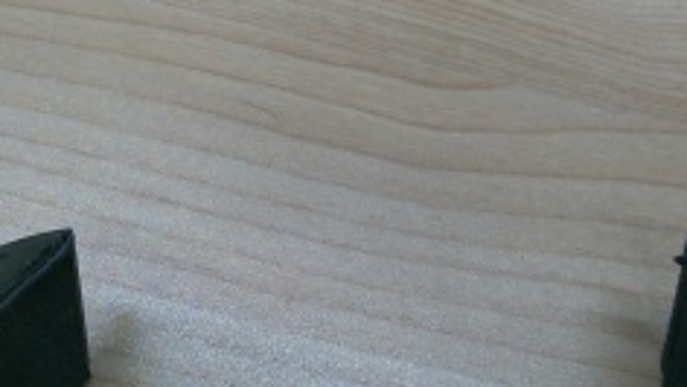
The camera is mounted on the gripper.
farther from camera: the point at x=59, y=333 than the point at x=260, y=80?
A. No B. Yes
A. No

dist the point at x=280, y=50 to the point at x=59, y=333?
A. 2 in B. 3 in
B. 3 in

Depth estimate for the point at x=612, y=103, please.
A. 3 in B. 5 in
B. 5 in

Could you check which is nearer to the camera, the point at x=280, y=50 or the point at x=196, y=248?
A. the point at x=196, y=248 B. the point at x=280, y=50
A. the point at x=196, y=248

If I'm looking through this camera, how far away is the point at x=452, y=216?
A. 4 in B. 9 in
A. 4 in

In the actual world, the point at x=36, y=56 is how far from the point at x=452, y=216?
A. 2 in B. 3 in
B. 3 in

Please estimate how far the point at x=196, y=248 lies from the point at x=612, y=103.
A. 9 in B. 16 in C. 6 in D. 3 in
D. 3 in

